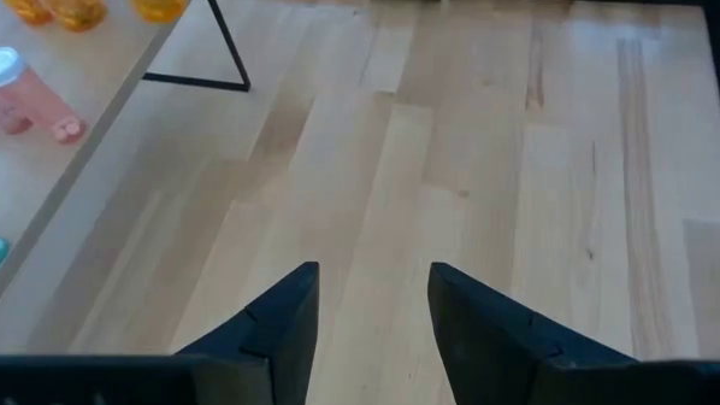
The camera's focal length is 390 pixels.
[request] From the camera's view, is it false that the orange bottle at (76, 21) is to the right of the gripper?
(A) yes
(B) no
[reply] (A) yes
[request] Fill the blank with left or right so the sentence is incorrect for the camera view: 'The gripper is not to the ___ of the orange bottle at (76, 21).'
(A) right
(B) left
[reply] (A) right
